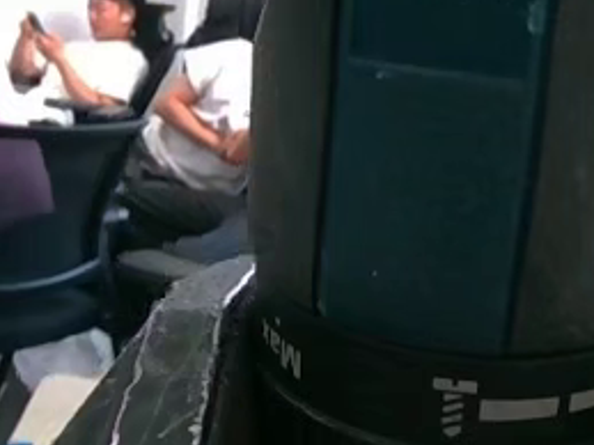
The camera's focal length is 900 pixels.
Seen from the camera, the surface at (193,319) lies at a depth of 3.1 in.
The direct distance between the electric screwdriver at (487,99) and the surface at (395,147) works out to 0.3 in.
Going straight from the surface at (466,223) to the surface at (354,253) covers 0.4 in.
